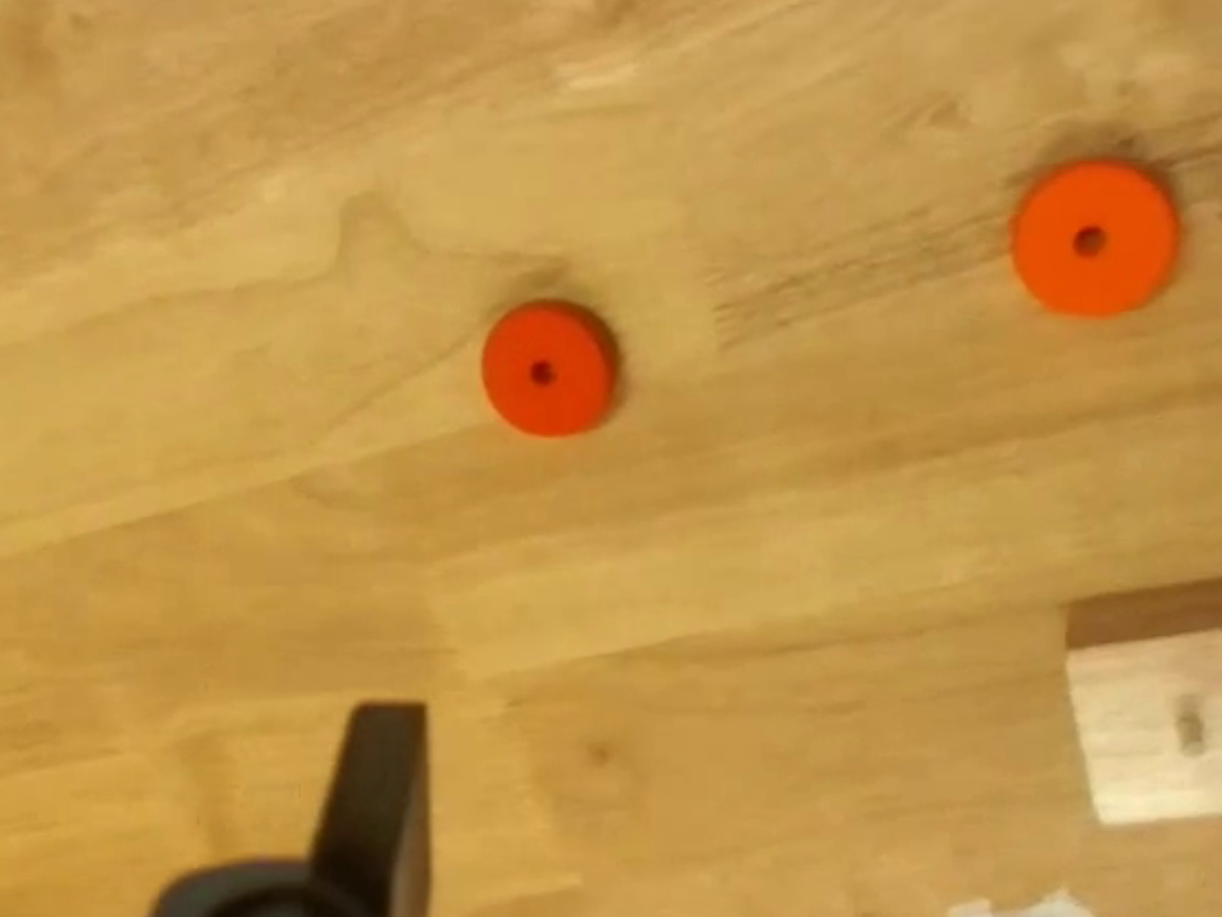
Input: Tell me how wide the orange disk at column 1092, row 228 is.
Output: 37mm
